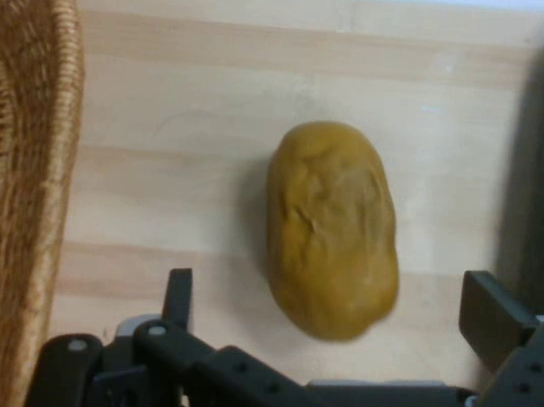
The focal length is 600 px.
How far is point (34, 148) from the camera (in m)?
0.282
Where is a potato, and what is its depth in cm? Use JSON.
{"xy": [331, 268], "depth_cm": 23.4}
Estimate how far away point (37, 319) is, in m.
0.204
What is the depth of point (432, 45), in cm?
32.0
